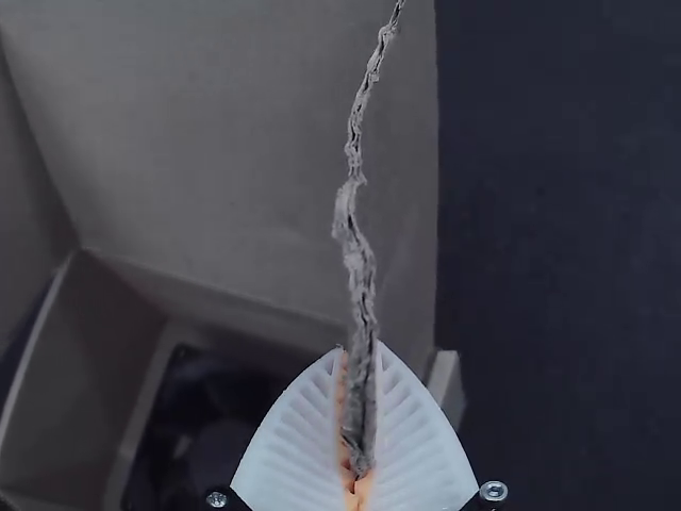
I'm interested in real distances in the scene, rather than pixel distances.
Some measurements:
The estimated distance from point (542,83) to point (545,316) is 16.1 centimeters.
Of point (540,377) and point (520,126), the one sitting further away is point (520,126).
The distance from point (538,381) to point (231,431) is 14.7 centimeters.
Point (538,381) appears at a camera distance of 26.2 centimeters.
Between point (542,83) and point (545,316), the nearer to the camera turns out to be point (545,316).
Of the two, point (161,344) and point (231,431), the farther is point (161,344).
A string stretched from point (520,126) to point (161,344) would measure 24.4 centimeters.
